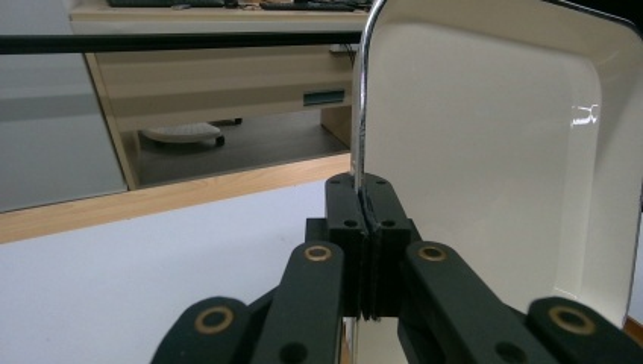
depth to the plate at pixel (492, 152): 166 mm
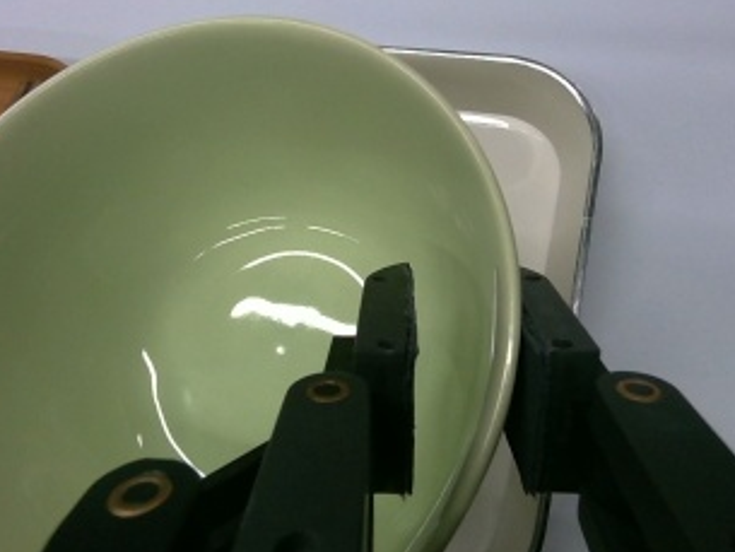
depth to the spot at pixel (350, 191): 128 mm
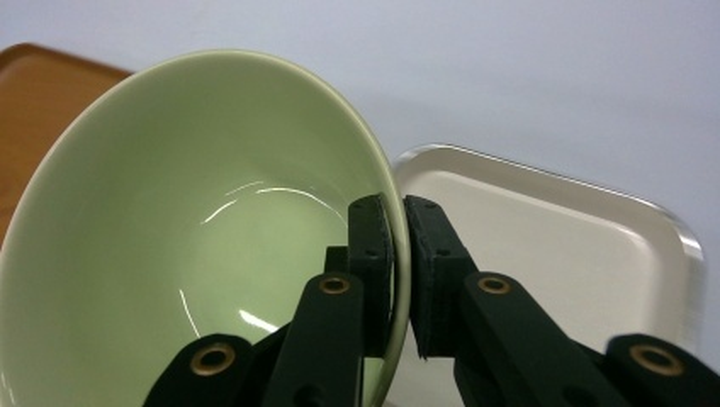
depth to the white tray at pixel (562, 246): 193 mm
